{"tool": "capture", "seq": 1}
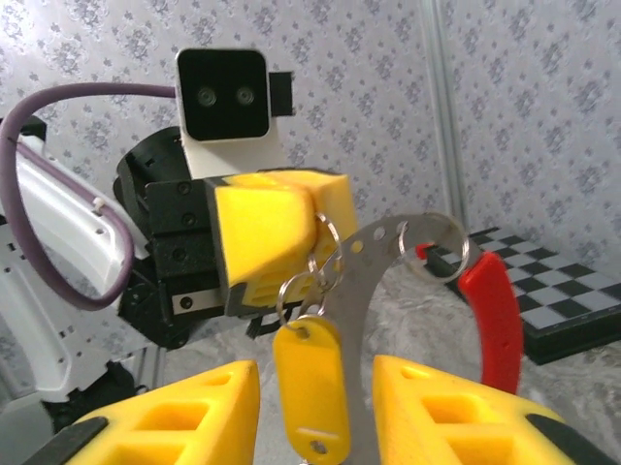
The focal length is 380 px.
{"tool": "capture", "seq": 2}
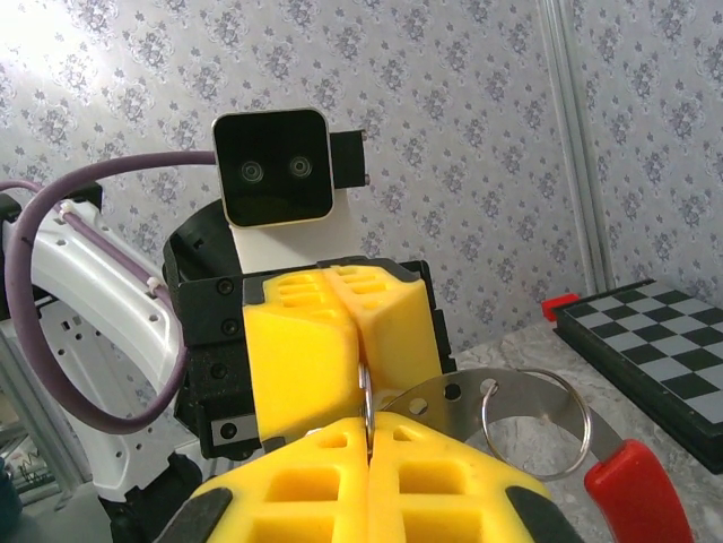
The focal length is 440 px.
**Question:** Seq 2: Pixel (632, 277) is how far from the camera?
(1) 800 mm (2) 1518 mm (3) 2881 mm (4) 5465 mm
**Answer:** 1

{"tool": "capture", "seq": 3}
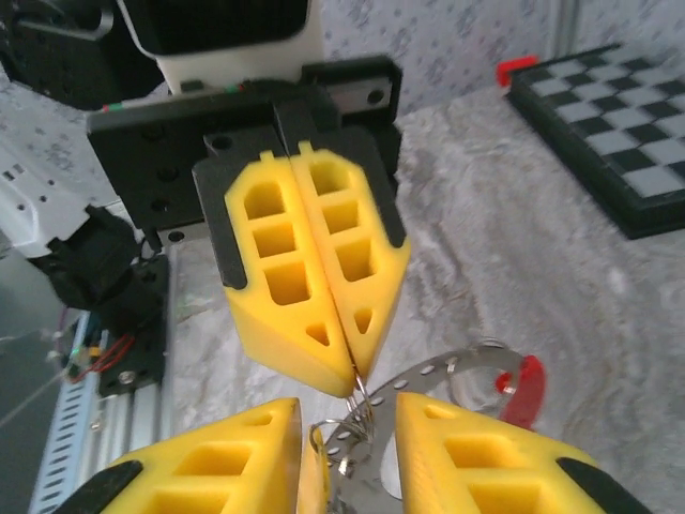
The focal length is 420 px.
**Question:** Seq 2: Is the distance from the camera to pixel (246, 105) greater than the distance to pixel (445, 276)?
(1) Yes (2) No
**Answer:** 2

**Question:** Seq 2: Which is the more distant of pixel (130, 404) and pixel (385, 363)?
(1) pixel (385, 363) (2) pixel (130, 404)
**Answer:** 2

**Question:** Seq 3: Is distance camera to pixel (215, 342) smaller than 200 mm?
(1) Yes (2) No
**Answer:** 2

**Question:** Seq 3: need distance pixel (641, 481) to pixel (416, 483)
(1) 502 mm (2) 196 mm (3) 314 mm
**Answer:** 3

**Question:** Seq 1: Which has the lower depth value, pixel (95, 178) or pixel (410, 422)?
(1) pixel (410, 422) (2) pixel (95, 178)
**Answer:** 1

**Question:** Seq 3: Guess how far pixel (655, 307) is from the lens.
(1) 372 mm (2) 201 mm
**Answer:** 1

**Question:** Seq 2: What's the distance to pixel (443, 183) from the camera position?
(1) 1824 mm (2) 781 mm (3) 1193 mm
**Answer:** 2

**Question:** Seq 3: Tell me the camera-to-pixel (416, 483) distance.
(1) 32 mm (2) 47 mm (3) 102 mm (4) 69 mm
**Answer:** 4

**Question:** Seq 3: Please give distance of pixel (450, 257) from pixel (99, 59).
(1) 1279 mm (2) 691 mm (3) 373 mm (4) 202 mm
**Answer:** 3

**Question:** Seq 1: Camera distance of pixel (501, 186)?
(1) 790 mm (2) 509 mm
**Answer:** 1

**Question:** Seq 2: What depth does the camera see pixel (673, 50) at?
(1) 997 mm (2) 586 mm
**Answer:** 2

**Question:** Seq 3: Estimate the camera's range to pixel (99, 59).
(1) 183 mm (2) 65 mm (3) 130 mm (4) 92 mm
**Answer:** 1

